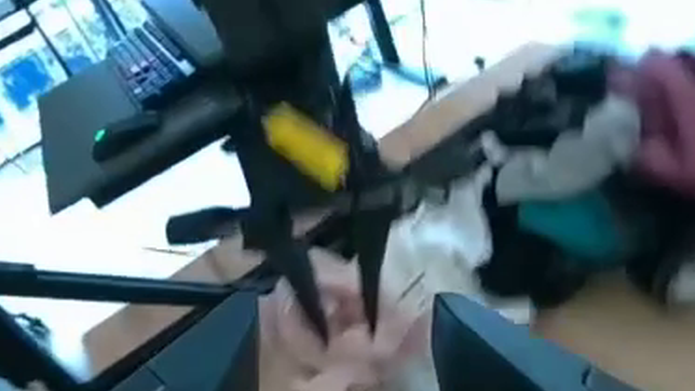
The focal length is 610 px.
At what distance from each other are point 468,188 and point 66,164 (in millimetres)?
711

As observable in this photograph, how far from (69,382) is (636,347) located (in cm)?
49.9

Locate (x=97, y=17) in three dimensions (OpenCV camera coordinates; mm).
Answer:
(-1244, -886, 2934)

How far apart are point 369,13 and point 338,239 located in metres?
2.263

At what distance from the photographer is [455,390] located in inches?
3.70

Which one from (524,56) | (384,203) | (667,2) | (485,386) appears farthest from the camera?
(667,2)

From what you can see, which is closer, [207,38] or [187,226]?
[187,226]

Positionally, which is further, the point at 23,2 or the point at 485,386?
the point at 23,2

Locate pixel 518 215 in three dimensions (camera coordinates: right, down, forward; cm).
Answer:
(15.9, 1.9, 57.6)

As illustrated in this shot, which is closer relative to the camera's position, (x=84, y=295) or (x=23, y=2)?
(x=84, y=295)

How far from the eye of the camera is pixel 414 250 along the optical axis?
585 mm

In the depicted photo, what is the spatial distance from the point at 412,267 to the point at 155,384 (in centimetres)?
52.0

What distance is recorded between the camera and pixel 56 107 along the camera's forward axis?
1.261m

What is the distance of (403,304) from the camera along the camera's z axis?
568mm

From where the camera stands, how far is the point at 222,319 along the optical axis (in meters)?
0.088

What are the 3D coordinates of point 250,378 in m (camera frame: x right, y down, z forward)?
(-0.014, 0.027, 0.088)

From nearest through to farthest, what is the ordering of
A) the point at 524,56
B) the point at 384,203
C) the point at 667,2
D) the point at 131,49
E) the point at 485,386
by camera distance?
1. the point at 485,386
2. the point at 384,203
3. the point at 524,56
4. the point at 131,49
5. the point at 667,2

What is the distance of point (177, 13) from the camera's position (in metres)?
1.169

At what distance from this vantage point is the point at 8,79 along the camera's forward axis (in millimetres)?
2859

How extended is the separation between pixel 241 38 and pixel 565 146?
14.28 inches

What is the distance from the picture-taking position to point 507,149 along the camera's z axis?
61.9cm

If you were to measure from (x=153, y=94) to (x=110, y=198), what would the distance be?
0.207 m

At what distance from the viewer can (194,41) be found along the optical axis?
3.386 ft
